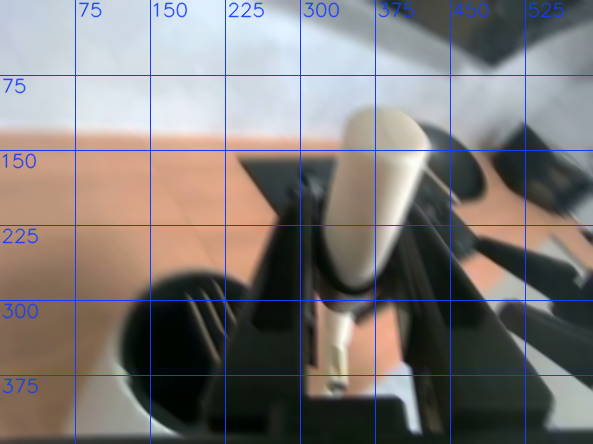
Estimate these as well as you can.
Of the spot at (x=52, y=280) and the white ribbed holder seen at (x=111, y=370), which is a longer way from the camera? The spot at (x=52, y=280)
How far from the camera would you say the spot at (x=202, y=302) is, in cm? About 33.9 cm
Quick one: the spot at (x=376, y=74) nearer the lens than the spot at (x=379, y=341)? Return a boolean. False
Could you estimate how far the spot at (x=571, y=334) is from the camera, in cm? About 18.6 cm
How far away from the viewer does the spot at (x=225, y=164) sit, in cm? About 83.0 cm
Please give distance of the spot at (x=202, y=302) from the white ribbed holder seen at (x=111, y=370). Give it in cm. About 8.7 cm
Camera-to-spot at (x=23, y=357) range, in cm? About 41.8 cm
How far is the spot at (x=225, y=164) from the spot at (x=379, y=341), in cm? About 46.0 cm
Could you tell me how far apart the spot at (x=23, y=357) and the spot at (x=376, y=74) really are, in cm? About 91.2 cm
